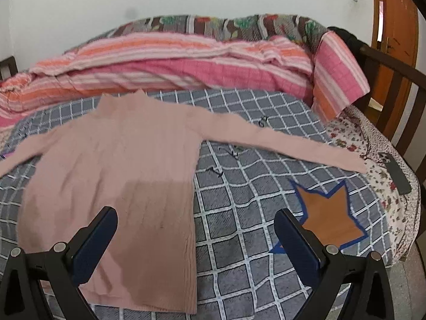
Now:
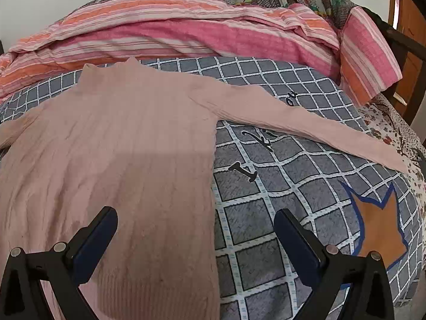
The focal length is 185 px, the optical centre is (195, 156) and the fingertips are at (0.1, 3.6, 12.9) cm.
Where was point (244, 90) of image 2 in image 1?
[225, 117]
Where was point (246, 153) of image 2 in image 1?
[218, 161]
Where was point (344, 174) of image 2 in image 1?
[293, 174]
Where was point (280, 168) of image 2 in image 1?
[242, 170]
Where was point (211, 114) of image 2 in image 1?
[198, 136]
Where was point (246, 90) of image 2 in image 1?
[226, 117]
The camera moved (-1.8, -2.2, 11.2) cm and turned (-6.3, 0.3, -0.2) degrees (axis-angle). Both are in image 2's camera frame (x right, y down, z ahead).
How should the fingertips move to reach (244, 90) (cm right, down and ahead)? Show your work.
Match in image 1: (225, 117)
Lens distortion: too large to triangulate
Depth by eye ≈ 29.4 cm
Right of the camera ≈ 8.3 cm
Down from the camera ≈ -11.3 cm
Offset = (right, down, depth) - fingertips = (8.3, -11.3, 29.4) - (0.1, 3.6, 12.9) = (8.2, -14.9, 16.5) cm
If I closed now, would that point be between the fingertips? no
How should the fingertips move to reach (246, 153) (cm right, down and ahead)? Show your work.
Match in image 1: (218, 161)
Lens distortion: small
With the camera's turn undone = (218, 161) rotated by (6.3, -0.3, 0.2) degrees = (217, 141)
Shift in x = 217 - 246 = -29 px
Pixels from centre = 217 - 195 = 22 px
Depth = (focal length * move right - pixels from centre * move ahead) / shift = (185 * (-1.8) - 22 * 11.2) / (-29) = (-333 - 246.4) / (-29) = -579.4 / (-29) = 20.0 cm
Right of the camera = (x - centre x) * depth / focal length = (246 - 195) * 20.0 / 185 = 5.5 cm
Down from the camera = (y - centre y) * depth / focal length = (153 - 156) * 20.0 / 185 = -0.3 cm
Offset = (right, down, depth) - fingertips = (5.5, -0.3, 20.0) - (0.1, 3.6, 12.9) = (5.4, -3.9, 7.1) cm
If I closed now, would that point be between the fingertips? no
